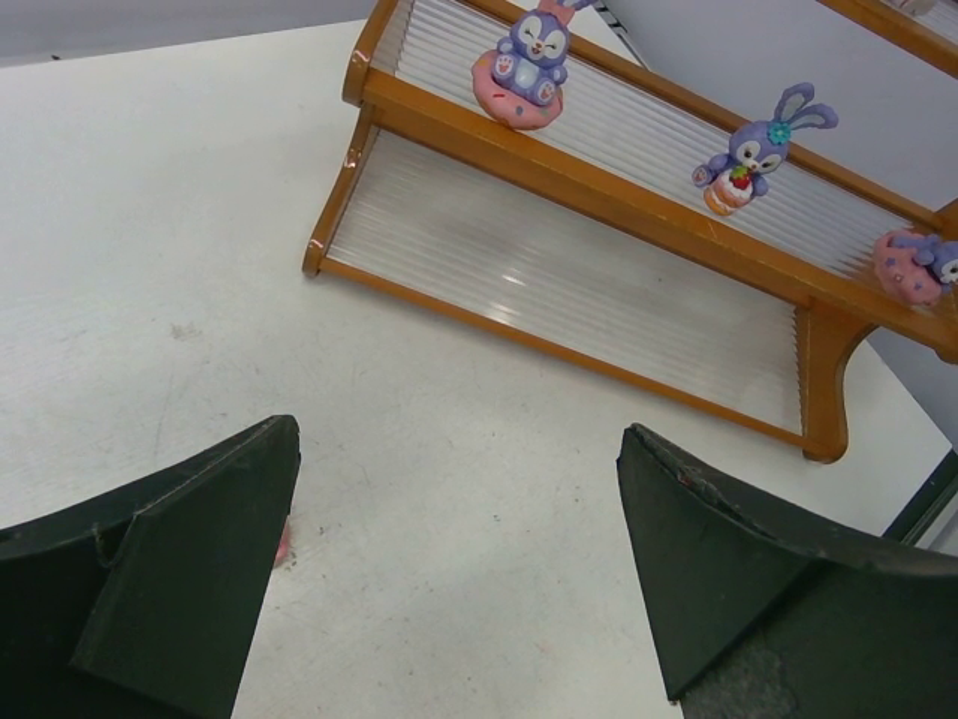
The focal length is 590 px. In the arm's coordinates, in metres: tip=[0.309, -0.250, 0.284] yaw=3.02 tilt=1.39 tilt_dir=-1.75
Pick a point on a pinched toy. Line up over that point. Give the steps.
Pinched toy: at (734, 180)
Going straight down, the gripper lands at: (329, 580)
Offset right in the picture ≈ 0.208 m
Offset up in the picture ≈ 0.238 m
Picture right, in the arm's axes = (cos(yaw), sin(yaw)) = (cos(3.02), sin(3.02)) = (-0.993, 0.121)
Picture up, in the arm's axes = (-sin(yaw), cos(yaw)) = (-0.121, -0.993)
Move = offset right · picture right + offset up · picture up = 0.208 · (-0.993, 0.121) + 0.238 · (-0.121, -0.993) = (-0.235, -0.211) m
Target = tip + move = (0.309, -0.250) + (-0.235, -0.211) = (0.074, -0.461) m
Length of the move = √((-0.235)² + (-0.211)²) = 0.316 m
Already lined up (within 0.02 m)? 0.316 ≥ 0.02, so no
